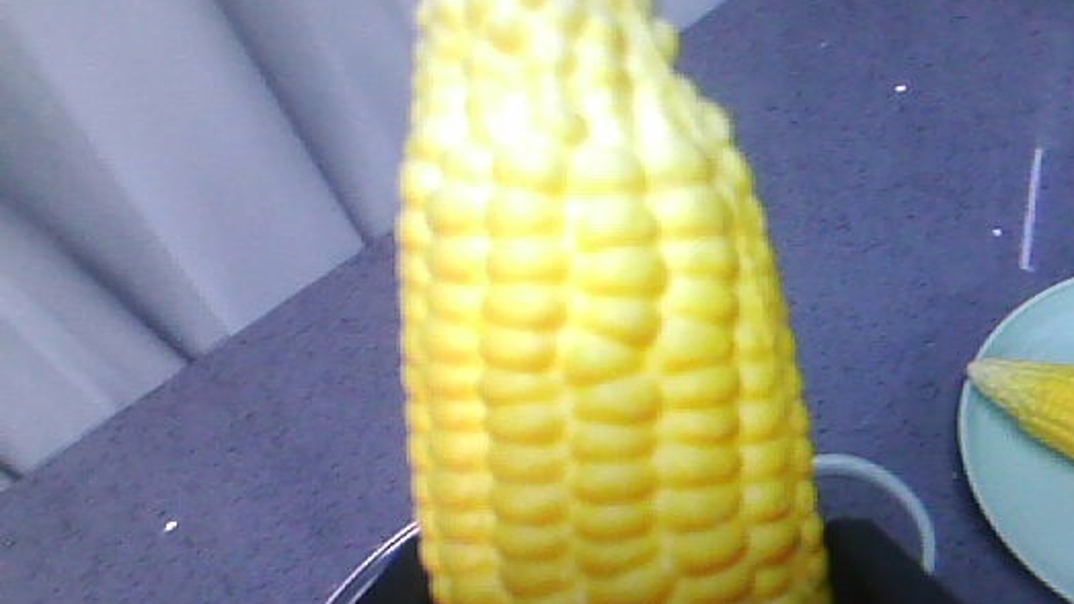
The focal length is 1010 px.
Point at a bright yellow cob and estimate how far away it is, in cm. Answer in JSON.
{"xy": [608, 420], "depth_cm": 9.0}
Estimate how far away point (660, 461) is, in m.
0.091
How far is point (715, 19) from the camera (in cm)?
72.1
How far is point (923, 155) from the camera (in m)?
0.611
